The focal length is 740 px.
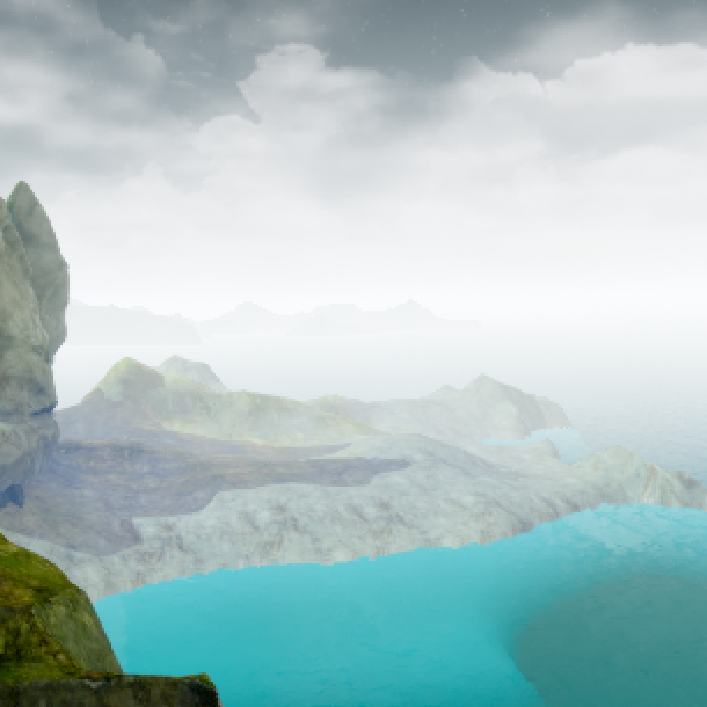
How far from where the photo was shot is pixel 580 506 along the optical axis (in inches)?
2450

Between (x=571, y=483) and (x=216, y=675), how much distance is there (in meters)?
36.2

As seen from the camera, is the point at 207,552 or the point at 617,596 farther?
the point at 617,596

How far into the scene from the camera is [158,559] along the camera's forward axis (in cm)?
4754

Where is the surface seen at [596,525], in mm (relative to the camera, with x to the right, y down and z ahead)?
(17915, 12217, 61987)

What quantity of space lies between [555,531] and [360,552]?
16.0m

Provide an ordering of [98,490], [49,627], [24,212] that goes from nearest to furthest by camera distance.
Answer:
1. [49,627]
2. [98,490]
3. [24,212]

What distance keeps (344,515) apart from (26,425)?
22.5m

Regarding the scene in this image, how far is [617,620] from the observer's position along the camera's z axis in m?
58.5

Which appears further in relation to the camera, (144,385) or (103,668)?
(144,385)

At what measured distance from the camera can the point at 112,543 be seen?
155ft

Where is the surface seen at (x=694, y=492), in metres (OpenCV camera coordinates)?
(25.87, 9.95, 63.80)

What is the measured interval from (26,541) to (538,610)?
107ft

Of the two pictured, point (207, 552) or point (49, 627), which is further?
point (207, 552)

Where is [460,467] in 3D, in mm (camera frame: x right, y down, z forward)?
(8221, 8604, 64524)

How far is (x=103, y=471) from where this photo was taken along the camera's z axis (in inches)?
2290

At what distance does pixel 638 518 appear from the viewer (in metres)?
63.8

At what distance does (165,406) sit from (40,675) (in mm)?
71628

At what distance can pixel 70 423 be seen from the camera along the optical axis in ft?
239

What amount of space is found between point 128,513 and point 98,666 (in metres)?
41.2

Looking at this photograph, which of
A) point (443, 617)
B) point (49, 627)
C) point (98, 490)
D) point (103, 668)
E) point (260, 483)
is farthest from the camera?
point (260, 483)

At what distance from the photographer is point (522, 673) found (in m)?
43.1

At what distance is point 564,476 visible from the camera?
221ft
